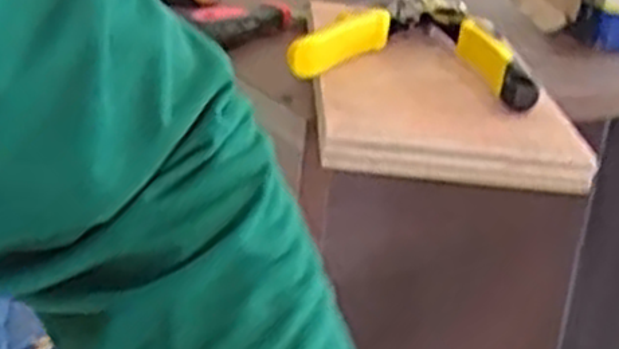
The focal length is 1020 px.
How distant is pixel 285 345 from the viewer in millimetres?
383

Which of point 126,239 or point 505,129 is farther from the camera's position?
point 505,129

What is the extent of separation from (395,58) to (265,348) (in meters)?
0.295

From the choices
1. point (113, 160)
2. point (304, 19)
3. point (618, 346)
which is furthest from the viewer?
point (618, 346)

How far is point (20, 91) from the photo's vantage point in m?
0.339

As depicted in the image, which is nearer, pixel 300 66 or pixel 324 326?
pixel 324 326

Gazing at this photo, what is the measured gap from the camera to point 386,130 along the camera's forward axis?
512 mm

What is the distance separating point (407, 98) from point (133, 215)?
23.1cm

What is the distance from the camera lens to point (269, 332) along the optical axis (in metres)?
0.383

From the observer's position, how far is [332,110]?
20.98 inches

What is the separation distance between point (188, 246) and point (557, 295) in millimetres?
854

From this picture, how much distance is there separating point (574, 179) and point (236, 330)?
0.688ft

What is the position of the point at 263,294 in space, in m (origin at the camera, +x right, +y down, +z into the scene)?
(-0.017, 0.045, 0.385)

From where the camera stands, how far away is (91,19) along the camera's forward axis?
13.75 inches

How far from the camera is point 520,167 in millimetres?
502

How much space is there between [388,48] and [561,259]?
578 mm

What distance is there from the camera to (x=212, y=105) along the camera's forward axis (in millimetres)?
394

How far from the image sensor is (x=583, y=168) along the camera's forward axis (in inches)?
19.76

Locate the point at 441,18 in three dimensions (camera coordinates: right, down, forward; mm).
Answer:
(85, -102, 658)

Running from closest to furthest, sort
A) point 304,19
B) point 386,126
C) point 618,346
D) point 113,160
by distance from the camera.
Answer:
point 113,160 → point 386,126 → point 304,19 → point 618,346

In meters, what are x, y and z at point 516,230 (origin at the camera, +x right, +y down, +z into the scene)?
(0.235, 0.064, 1.152)

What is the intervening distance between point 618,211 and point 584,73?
42.5 centimetres
